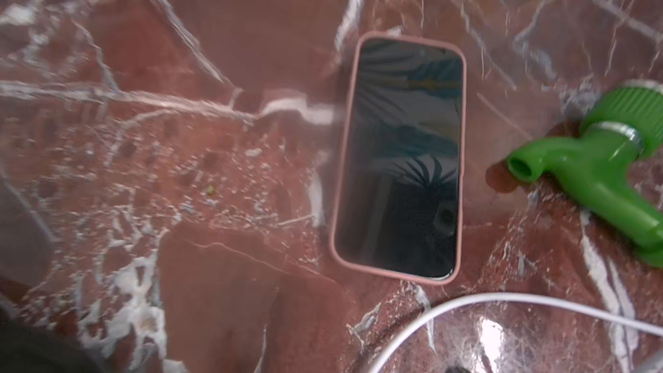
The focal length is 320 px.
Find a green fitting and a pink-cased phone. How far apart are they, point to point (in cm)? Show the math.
Green fitting: pixel (635, 117), depth ≈ 18.1 cm
Pink-cased phone: pixel (370, 35), depth ≈ 22.3 cm
Gap across the image ≈ 15.2 cm
Depth gap = 22.3 - 18.1 = 4.2 cm
Distance = sqrt(gap across the image^2 + depth gap^2) = sqrt(15.2^2 + 4.2^2) = 15.8 cm
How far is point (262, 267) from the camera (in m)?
0.187
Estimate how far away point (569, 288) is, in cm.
18.7
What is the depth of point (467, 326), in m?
0.180
